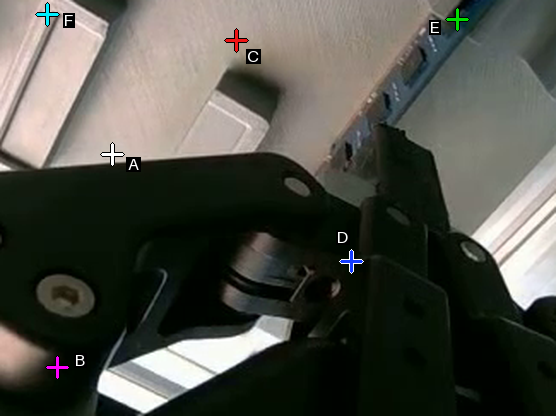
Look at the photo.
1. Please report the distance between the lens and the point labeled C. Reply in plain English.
Its depth is about 7.3 inches.
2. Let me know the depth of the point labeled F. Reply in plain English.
About 6.9 inches.
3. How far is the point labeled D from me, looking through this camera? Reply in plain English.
It's 4.3 inches away.
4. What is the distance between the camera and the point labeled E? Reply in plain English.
Depth: 6.1 inches.
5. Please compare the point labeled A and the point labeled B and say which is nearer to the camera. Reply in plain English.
The closer one is the point labeled B.
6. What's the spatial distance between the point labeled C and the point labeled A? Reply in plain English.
Roughly 2.1 inches in a straight line.
